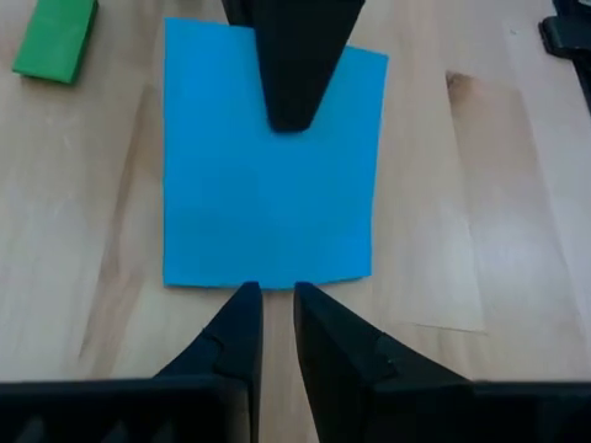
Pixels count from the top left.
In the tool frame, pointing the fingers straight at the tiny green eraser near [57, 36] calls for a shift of 7.8 cm to the left and 7.1 cm up.
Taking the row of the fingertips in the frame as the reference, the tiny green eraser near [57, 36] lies above it.
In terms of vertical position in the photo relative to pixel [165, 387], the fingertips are further up.
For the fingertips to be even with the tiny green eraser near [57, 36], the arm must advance 6.2 cm.
